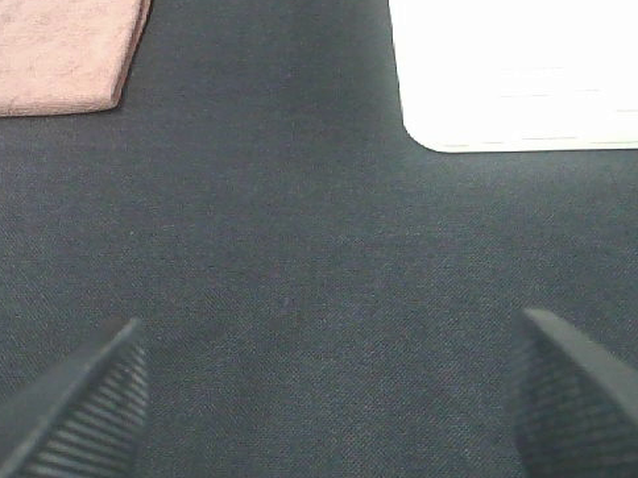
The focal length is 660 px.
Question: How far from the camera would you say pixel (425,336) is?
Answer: Approximately 38.9 cm

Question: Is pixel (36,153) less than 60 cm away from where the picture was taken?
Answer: Yep

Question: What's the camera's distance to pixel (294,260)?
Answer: Approximately 42.1 cm

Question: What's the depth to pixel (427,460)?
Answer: Approximately 34.9 cm

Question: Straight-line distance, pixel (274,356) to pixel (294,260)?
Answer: Approximately 6.6 cm

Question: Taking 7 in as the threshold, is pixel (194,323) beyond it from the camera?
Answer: Yep

